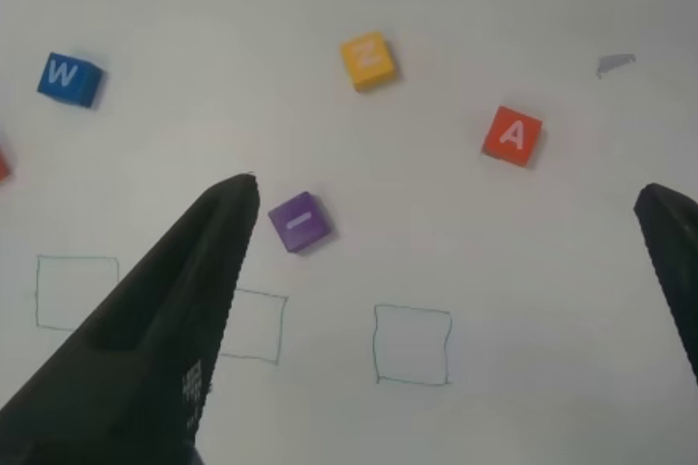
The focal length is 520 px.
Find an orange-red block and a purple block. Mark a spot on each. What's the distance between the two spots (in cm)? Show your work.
Orange-red block: at (514, 132), depth ≈ 33.3 cm
Purple block: at (300, 221), depth ≈ 33.1 cm
Difference across the image ≈ 14.9 cm
Depth difference = 33.3 - 33.1 = 0.2 cm
Total distance = sqrt(difference across the image^2 + depth difference^2) = sqrt(14.9^2 + 0.2^2) = 14.9 cm
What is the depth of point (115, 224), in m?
0.351
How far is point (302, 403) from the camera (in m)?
0.334
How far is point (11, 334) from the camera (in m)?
0.346
